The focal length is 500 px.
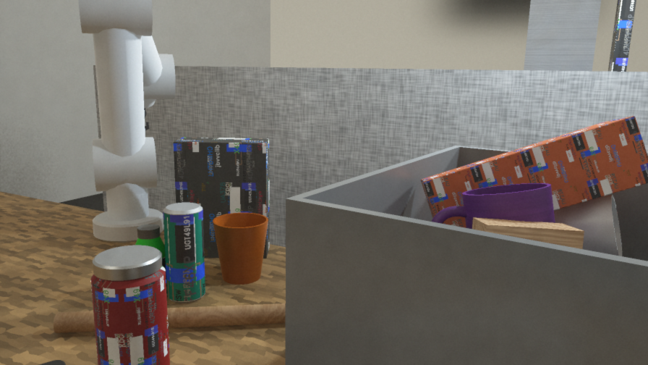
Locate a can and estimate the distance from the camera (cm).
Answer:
(184, 252), 67.7 cm

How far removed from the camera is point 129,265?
1.525 feet

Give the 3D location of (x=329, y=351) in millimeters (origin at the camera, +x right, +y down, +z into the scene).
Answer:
(4, 133, 393)

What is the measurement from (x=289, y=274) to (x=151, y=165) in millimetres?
626

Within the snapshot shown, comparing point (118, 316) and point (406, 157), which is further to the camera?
point (406, 157)

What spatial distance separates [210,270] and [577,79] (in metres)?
0.784

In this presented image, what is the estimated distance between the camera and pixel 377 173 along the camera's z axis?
501 millimetres

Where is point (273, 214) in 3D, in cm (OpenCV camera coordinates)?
(-13.8, 8.6, 136.5)

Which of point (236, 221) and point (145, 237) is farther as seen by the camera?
point (236, 221)

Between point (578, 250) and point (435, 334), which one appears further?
point (435, 334)

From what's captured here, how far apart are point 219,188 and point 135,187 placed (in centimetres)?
21.3

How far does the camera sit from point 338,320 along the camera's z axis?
383 mm

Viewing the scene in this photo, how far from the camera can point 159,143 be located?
150.8 cm

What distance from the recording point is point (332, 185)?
441 mm

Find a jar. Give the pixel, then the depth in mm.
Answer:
[130,306], 467 mm

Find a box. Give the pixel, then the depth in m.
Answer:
(223, 179), 0.840 m

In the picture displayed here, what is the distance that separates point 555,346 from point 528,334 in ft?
0.051

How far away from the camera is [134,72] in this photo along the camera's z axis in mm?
870

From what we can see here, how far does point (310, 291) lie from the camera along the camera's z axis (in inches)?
15.48

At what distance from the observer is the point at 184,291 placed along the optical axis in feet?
2.259
